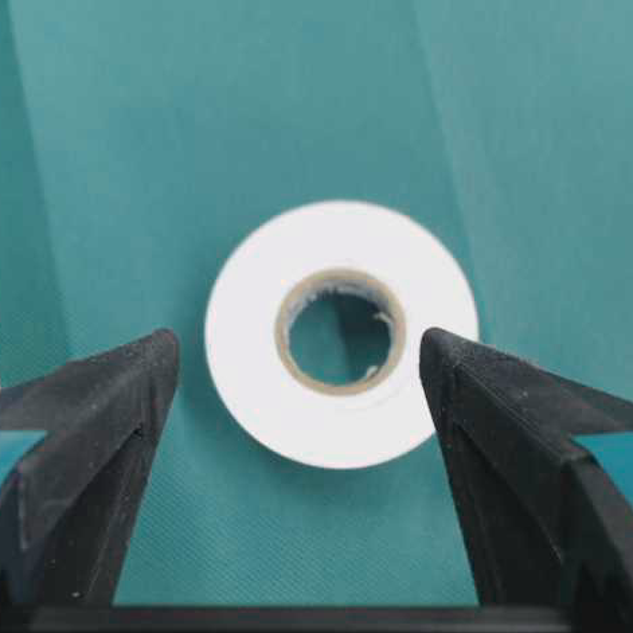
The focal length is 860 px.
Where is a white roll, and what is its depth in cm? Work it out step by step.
Location: (363, 249)
Edges: (279, 452), (392, 211)
Size in pixels = √((392 - 279)² + (452 - 211)²) = 266 px
True size ≈ 7.6 cm
Distance = focal length × true size / size in pixels = 860 × 7.6 / 266 = 24.6 cm
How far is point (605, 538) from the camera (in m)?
0.085
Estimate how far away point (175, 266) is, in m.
0.265
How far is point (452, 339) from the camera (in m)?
0.151
